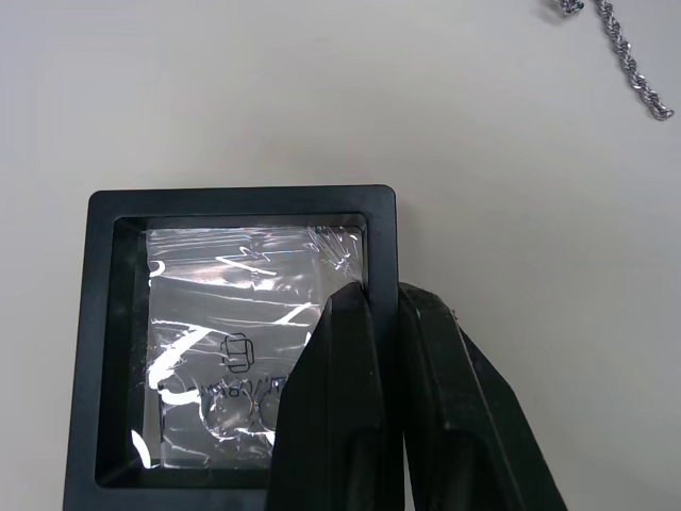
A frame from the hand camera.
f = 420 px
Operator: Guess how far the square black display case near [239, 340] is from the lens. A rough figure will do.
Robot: Around 10 centimetres.
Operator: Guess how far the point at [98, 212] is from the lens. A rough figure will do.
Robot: Around 9 centimetres.
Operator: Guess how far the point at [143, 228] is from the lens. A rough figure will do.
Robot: Around 10 centimetres.
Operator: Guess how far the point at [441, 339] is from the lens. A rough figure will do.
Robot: Around 7 centimetres.
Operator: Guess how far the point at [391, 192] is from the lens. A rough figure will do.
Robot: Around 9 centimetres.
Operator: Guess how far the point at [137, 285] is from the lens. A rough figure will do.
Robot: Around 10 centimetres.
